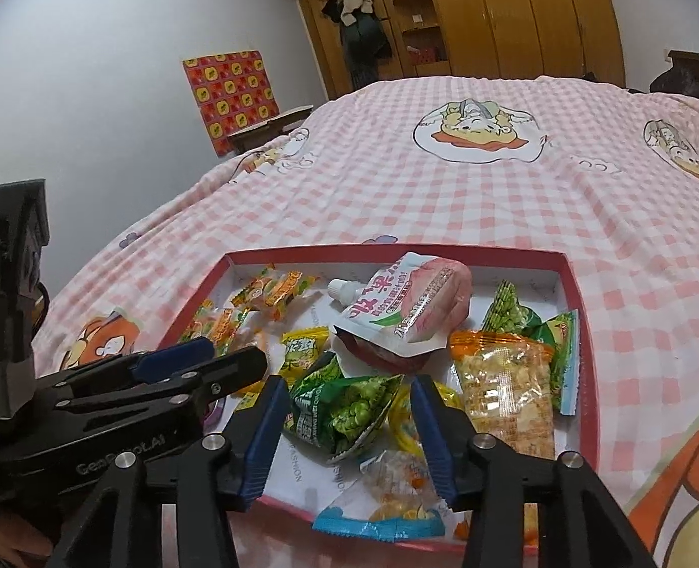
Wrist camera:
(1) How far from the camera would you say the spot at pixel (x=272, y=390) is? Reply in plain English.
Solution: Depth: 10.0 cm.
(2) How far from the camera would you say the spot at pixel (x=261, y=180) is? Reply in plain English.
Solution: Depth: 57.5 cm.
(3) How far from the camera would you say the spot at pixel (x=318, y=76) is? Reply in plain English.
Solution: Depth: 287.4 cm.
(4) How far from the camera would you say the spot at pixel (x=205, y=345) is? Reply in plain English.
Solution: Depth: 18.2 cm.
(5) How far from the camera would you say the spot at pixel (x=597, y=148) is? Reply in plain English.
Solution: Depth: 39.7 cm.
(6) How far from the camera would you say the spot at pixel (x=299, y=440) is? Reply in plain English.
Solution: Depth: 15.9 cm.
(7) what is distance of the spot at pixel (x=420, y=428) to the camera
Reply in plain English.
Solution: Close to 9.4 cm.
(8) If I drew a straight line from the spot at pixel (x=318, y=76) to the spot at pixel (x=272, y=390), how long would it be? Reply in plain English.
Solution: approx 364.1 cm
